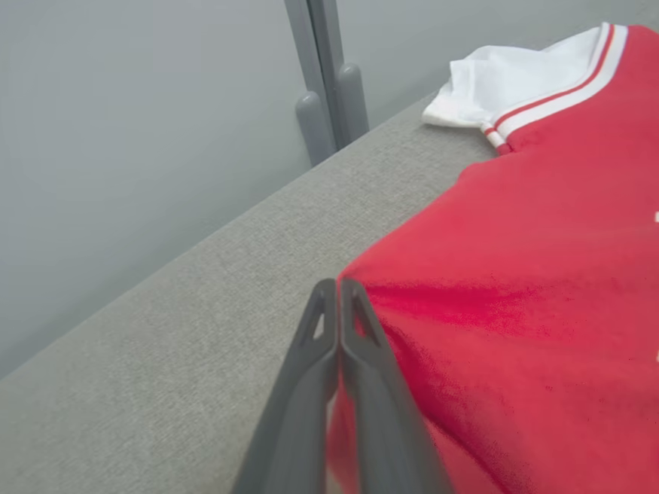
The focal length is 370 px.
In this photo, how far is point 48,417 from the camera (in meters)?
0.194

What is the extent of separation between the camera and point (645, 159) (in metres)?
0.192

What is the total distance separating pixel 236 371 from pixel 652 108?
0.279m

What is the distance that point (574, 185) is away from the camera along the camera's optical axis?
0.620 feet

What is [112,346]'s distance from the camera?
0.694 feet

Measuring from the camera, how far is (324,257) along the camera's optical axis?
214 mm

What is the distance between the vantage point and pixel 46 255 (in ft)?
1.080

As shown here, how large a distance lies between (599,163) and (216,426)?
24.1 cm

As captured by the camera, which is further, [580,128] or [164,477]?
[580,128]

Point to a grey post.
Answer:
(324,67)

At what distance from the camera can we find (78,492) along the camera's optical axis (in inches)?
6.61

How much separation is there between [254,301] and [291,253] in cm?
3.5

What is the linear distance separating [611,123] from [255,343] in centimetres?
24.2

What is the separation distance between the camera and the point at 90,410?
191 mm

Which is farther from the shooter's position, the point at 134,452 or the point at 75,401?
the point at 75,401

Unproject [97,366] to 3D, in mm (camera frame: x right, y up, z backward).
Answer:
(-129, -67, -206)

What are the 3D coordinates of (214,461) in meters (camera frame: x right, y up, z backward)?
(-0.051, -0.095, -0.160)

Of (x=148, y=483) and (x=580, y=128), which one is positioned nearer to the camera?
(x=148, y=483)

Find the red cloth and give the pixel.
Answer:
(580, 315)
